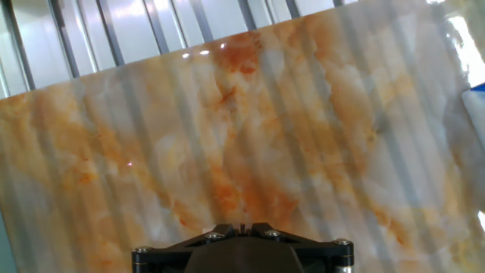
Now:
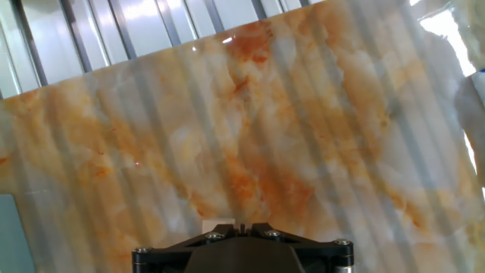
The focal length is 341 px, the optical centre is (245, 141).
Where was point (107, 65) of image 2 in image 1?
[94, 71]
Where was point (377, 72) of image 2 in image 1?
[365, 86]
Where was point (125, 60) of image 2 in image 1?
[113, 66]
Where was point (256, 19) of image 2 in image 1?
[245, 29]
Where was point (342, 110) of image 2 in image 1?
[329, 124]
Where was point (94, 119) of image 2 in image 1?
[80, 125]
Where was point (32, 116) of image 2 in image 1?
[19, 120]
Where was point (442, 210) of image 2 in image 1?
[427, 228]
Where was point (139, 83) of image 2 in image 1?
[126, 90]
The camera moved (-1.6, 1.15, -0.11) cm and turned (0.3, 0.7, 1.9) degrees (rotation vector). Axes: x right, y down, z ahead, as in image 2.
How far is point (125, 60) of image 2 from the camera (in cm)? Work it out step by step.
In image 1: (113, 66)
Lens distortion: small
Without the rotation = (113, 66) rotated by (-0.3, -0.7, -1.9) degrees = (106, 72)
Disparity in x = 106 - 125 = -19 px
Pixels from centre = 106 - 245 = -139 px
Depth = (focal length × move right - pixels from centre × move ahead) / disparity = (341 × (-1.6) - (-139) × (-0.11)) / (-19) = (-545.6 - 15.29) / (-19) = -560.89 / (-19) = 29.5 cm
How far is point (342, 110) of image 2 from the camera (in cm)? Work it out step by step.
In image 1: (329, 124)
Lens distortion: small
Without the rotation = (329, 124) rotated by (-0.3, -0.7, -1.9) degrees = (324, 123)
Disparity in x = 324 - 342 = -18 px
Pixels from centre = 324 - 245 = 79 px
Depth = (focal length × move right - pixels from centre × move ahead) / disparity = (341 × (-1.6) - 79 × (-0.11)) / (-18) = (-545.6 - (-8.69)) / (-18) = -536.91 / (-18) = 29.8 cm
